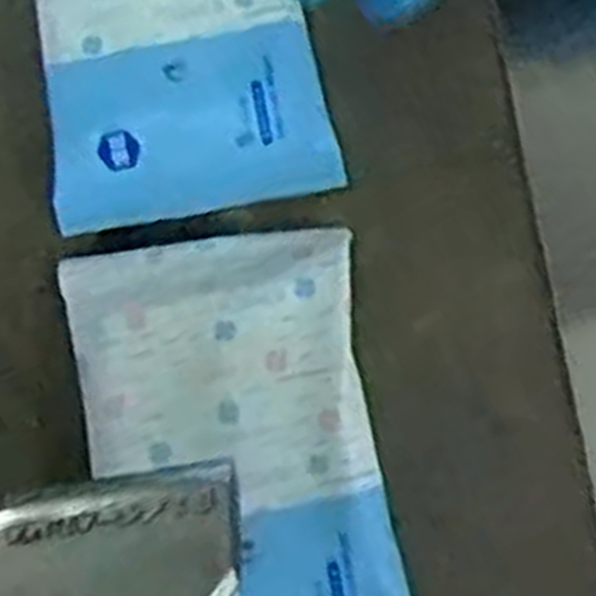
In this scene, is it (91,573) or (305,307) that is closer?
(91,573)

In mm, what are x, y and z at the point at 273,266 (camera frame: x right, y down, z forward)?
(-7, -10, 360)

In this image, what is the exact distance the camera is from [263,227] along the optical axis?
0.368m

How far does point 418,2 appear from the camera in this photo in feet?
1.091

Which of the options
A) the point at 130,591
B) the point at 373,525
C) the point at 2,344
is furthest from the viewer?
the point at 2,344

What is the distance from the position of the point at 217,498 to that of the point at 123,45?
0.183 meters

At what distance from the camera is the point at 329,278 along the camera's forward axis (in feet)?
1.169

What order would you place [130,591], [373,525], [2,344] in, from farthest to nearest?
[2,344], [373,525], [130,591]

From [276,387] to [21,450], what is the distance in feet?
0.283

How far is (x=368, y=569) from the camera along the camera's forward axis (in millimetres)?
345

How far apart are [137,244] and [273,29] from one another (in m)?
0.077

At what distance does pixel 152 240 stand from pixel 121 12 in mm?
71

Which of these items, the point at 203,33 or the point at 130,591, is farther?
the point at 203,33

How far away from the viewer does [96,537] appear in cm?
23.1

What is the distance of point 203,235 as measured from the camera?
0.368m

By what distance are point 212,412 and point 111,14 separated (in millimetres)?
126

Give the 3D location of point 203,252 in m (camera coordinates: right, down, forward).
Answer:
(-0.028, -0.014, 0.365)

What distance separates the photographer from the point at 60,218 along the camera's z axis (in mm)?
375

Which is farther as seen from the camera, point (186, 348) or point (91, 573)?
point (186, 348)

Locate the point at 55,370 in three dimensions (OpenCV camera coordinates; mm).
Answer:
(-74, 22, 384)

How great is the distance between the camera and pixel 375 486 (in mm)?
347

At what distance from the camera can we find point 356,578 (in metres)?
0.345
